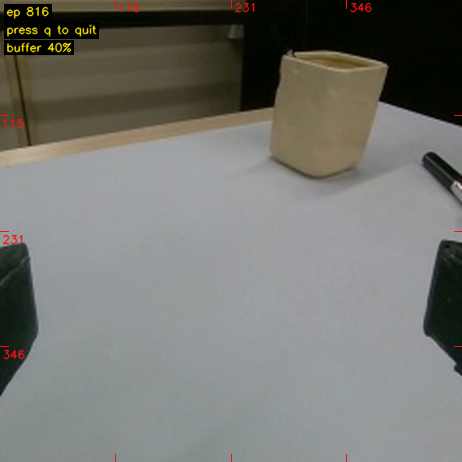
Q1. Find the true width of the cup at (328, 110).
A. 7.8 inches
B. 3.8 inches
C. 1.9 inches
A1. B

